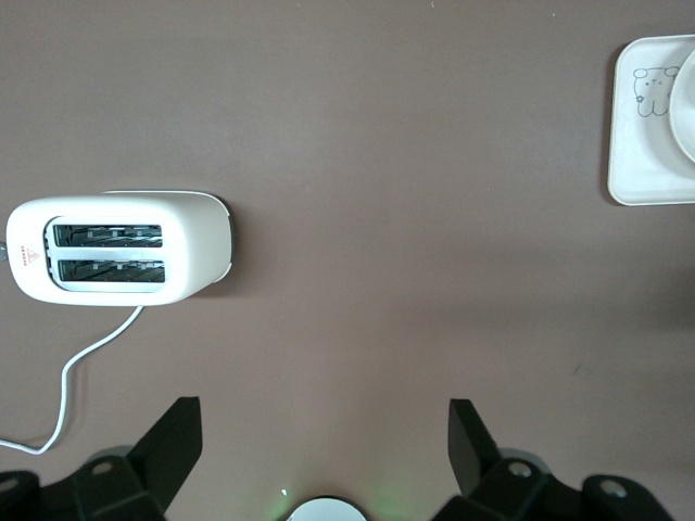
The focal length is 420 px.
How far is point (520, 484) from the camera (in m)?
0.099
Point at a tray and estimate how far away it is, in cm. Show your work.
Location: (649, 170)
Edges: (651, 37), (651, 204)
Size in the image = 204 − 37 = 167 px
Real size ≈ 22.1 cm
Distance = focal length × real size / size in the image = 420 × 22.1 / 167 = 55.6 cm
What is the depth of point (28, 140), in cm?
62.4
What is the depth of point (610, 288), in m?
0.627
